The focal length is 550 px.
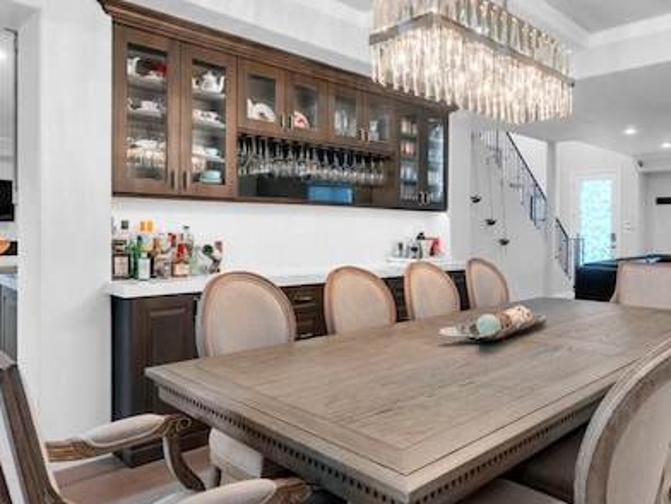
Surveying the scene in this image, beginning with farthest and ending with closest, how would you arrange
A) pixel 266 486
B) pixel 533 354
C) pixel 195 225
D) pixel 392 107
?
pixel 392 107 > pixel 195 225 > pixel 533 354 > pixel 266 486

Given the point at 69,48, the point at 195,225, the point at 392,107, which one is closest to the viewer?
the point at 69,48

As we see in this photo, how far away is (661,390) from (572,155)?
35.1 ft

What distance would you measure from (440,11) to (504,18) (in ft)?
1.35

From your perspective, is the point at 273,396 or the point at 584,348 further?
the point at 584,348

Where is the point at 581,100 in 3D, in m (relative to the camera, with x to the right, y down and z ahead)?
(2.33, -1.43, 4.99)

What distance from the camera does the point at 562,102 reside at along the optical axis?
2.91m

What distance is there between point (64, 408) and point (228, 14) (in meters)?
2.35

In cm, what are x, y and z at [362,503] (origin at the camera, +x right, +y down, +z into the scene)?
(6, 50, 112)

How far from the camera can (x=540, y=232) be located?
8131 millimetres

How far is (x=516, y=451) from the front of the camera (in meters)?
1.30

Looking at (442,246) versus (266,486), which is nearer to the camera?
(266,486)

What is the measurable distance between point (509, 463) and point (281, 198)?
9.64 feet

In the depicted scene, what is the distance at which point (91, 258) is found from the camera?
3062 mm

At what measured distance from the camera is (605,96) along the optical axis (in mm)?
4848

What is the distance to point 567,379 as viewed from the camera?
5.50ft

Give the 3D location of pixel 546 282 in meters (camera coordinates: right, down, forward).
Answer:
(3.18, 0.45, 8.06)

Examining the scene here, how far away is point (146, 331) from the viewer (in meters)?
3.00

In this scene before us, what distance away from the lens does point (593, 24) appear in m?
3.92

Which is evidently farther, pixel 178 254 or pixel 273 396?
pixel 178 254

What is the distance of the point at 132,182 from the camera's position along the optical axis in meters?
3.22

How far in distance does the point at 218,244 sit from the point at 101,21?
4.94 ft

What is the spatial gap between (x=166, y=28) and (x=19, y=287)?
1.68 meters
